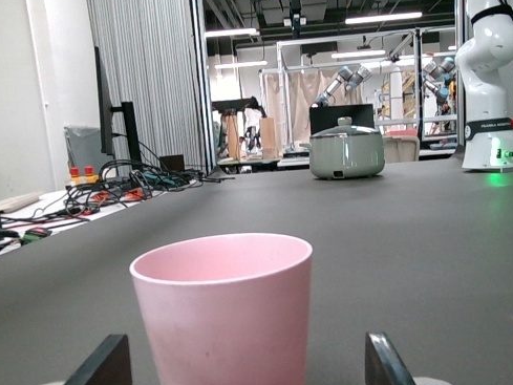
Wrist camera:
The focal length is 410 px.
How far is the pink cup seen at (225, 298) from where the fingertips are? Around 42 millimetres to the pink cup seen at (225, 298).
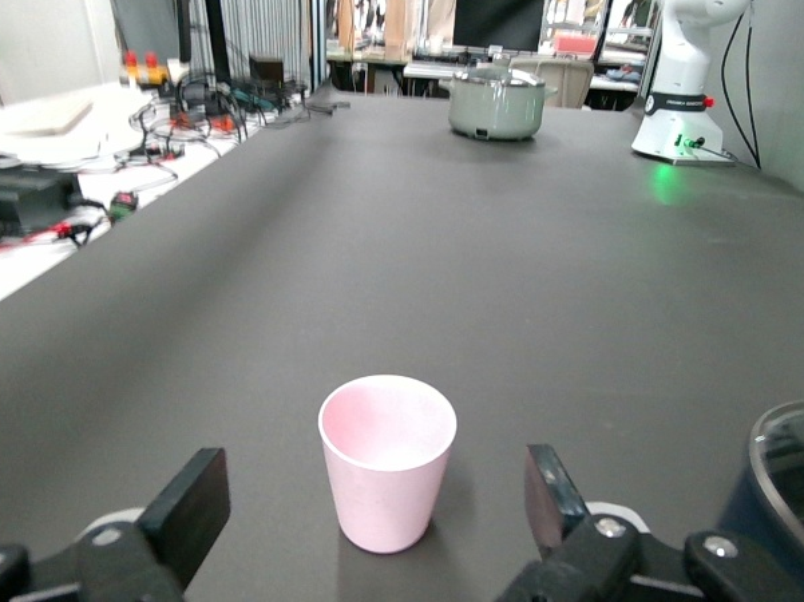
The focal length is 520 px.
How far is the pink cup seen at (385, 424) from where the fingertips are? Around 162 millimetres to the pink cup seen at (385, 424).
